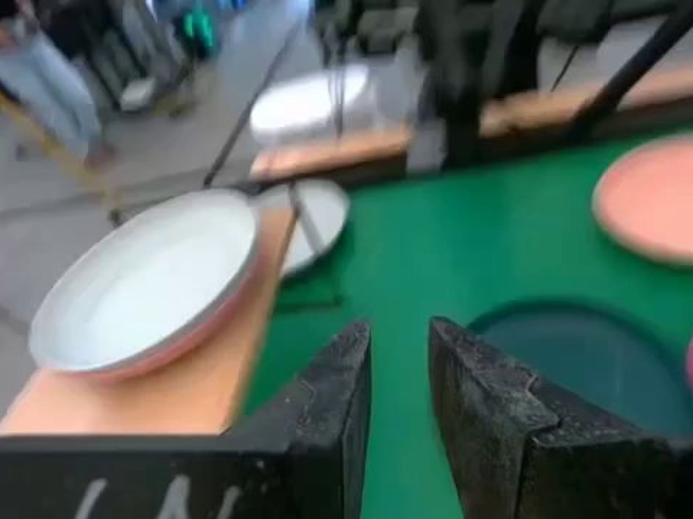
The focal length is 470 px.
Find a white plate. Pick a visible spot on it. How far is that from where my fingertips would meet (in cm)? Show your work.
Where the fingertips would meet: at (400, 345), depth ≈ 11.0 cm
White plate: at (143, 289), depth ≈ 42.0 cm
Ahead = object depth - fingertip depth = 42.0 - 11.0 = 31.0 cm
Right of the fingertips ≈ -20.3 cm
Down from the fingertips ≈ 0.4 cm
Straight-line distance = √(ahead² + right² + down²) = √(31.0² + (-20.3)² + 0.4²) = 37.1 cm
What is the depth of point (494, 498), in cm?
6.8
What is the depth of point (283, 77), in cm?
375.4
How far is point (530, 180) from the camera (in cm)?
62.0
